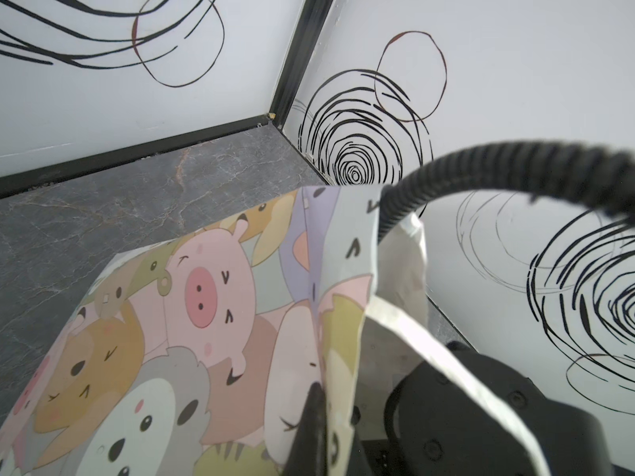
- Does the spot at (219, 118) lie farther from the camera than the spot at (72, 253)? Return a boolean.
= true
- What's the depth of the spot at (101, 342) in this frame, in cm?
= 18.4
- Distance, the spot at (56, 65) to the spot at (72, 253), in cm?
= 18.3
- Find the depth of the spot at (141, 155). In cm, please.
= 40.5
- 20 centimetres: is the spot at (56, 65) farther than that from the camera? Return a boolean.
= true
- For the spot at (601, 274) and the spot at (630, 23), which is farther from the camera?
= spot at (601, 274)
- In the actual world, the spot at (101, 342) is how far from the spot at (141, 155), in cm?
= 30.8
